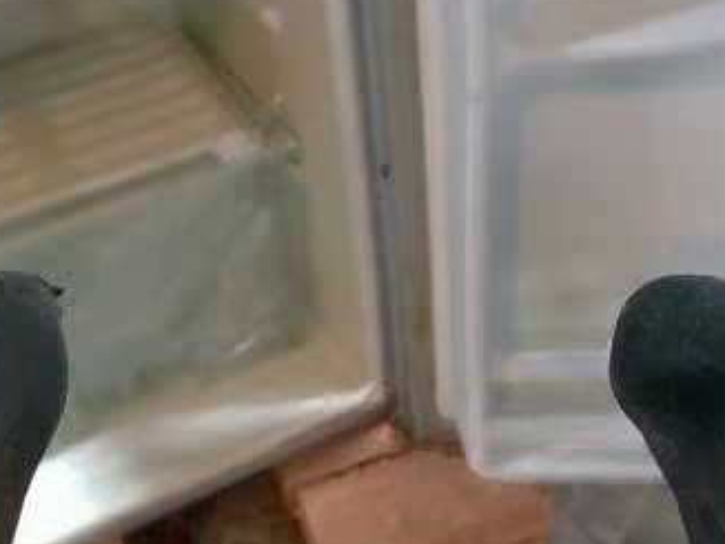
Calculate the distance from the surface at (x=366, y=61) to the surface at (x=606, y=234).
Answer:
20.0 cm
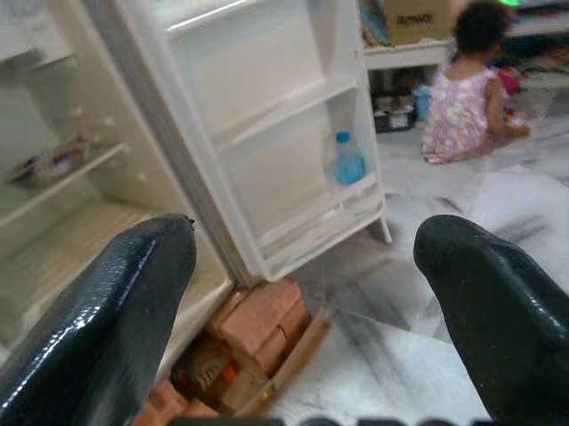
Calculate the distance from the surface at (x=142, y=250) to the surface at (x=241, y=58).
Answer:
64.4 cm
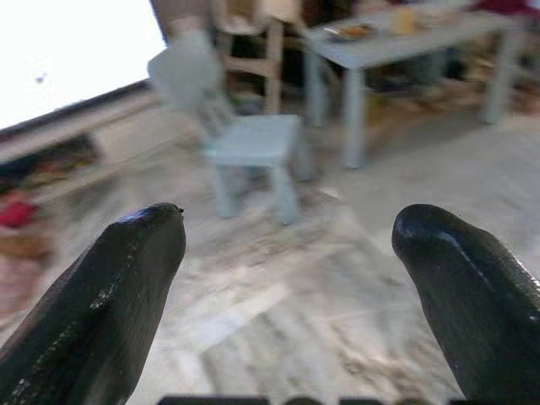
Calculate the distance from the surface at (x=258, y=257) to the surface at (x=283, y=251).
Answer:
8.7 cm
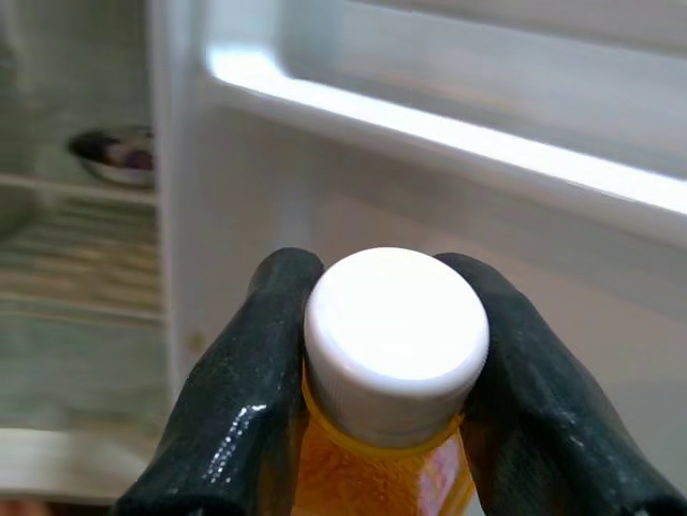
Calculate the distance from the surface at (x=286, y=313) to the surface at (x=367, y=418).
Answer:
2.0 cm
